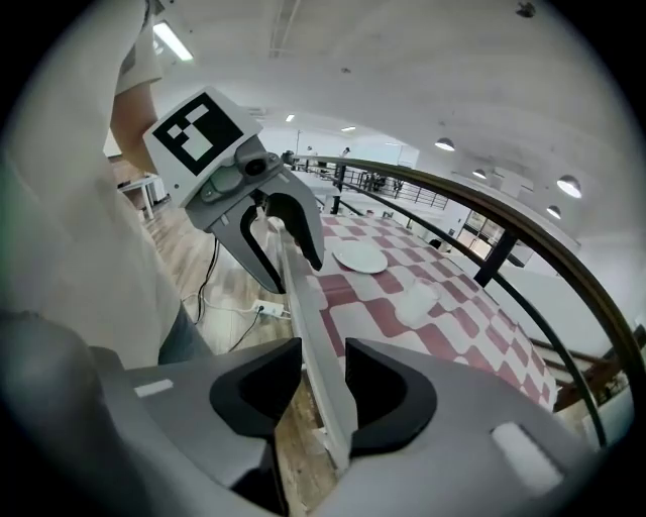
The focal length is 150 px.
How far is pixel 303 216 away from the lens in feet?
0.497

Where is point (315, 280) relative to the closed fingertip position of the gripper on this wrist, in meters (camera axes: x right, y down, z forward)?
(-0.009, -0.015, 0.210)

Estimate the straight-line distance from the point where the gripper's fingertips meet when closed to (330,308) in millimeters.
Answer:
161

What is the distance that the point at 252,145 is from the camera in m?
0.101

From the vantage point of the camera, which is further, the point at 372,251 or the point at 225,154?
the point at 372,251

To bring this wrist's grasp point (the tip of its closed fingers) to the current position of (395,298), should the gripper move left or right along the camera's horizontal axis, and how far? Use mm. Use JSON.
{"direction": "right", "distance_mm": 161}

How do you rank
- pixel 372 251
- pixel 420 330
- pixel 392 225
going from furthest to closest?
pixel 392 225 > pixel 372 251 > pixel 420 330

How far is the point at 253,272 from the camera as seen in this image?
5.46 inches

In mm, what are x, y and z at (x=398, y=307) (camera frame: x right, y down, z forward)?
(143, 87, 268)

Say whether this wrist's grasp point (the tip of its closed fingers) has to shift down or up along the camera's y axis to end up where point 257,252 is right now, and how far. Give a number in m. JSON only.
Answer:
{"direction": "up", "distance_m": 0.062}

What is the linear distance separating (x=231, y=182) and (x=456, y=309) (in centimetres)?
48.2

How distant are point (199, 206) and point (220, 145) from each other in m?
0.054

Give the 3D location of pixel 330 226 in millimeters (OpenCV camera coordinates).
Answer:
(27, -131, 558)

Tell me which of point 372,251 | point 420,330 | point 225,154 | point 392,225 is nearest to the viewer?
point 225,154

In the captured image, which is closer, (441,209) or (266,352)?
(266,352)

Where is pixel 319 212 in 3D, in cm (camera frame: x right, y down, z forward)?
(-0.4, -5.3, 15.8)

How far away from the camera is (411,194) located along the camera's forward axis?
5021mm

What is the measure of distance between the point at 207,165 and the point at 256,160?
40 mm

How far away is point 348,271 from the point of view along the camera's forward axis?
35.7 centimetres

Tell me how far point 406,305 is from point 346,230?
0.363m

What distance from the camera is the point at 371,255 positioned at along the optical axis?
41.9cm

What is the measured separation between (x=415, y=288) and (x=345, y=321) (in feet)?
0.434

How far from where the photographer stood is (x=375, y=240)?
520 millimetres

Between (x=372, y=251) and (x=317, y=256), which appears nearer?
(x=317, y=256)

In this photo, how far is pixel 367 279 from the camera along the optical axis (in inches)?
13.52

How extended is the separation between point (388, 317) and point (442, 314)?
0.148 meters

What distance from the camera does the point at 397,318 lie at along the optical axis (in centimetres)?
26.2
